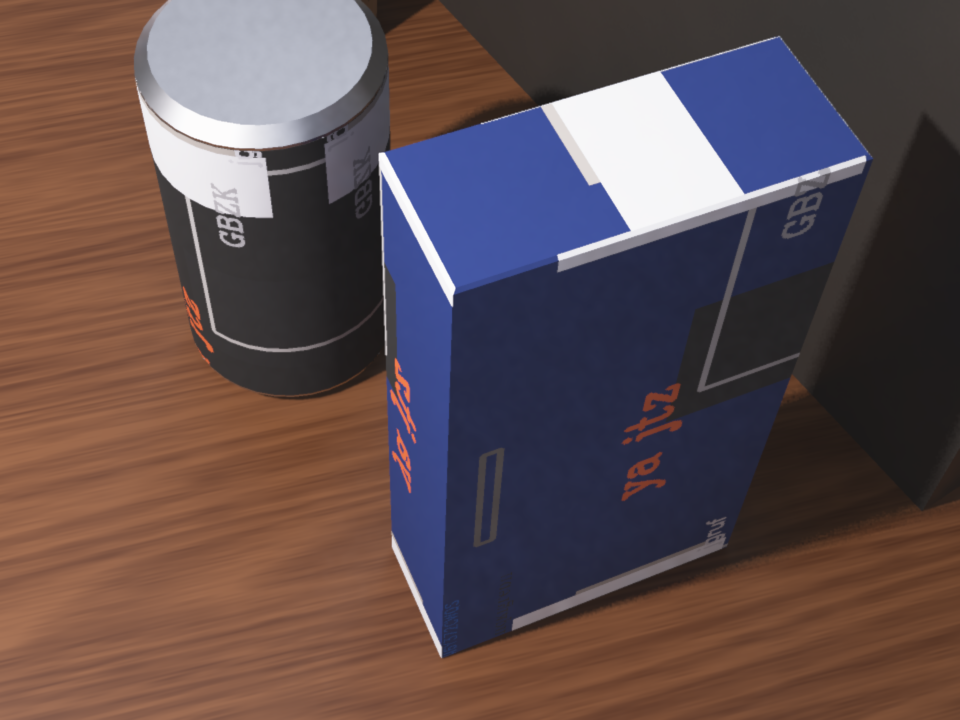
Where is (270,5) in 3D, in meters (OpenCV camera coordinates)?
(-0.055, -0.094, 0.388)

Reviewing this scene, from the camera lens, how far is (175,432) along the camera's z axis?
1.491ft

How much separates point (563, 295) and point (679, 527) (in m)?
0.141

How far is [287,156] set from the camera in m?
0.368

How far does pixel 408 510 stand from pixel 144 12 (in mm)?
266

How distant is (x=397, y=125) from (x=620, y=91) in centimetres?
23.7

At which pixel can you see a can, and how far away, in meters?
[272,182], 0.375 meters

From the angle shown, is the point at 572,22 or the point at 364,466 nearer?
the point at 364,466

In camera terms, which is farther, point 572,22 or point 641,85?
point 572,22

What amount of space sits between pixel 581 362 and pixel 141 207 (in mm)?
242

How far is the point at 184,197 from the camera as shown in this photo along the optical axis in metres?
0.391

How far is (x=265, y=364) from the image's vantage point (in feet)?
1.457

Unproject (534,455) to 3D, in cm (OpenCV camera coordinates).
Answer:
(1.3, 2.2, 33.9)

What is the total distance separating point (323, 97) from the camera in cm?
36.9

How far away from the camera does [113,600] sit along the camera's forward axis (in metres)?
0.422

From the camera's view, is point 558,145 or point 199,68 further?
point 199,68

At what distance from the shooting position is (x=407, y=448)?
14.28 inches

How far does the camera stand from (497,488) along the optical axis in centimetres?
34.4
